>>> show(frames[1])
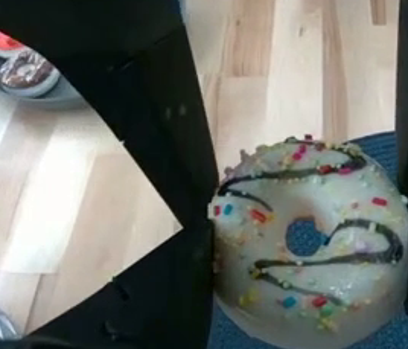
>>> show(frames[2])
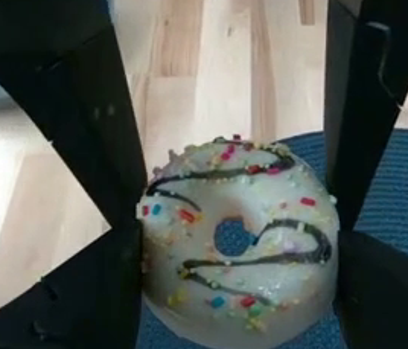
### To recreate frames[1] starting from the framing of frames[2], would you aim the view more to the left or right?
left

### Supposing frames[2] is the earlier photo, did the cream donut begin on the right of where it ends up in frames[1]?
no

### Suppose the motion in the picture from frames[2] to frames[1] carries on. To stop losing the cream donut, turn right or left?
right

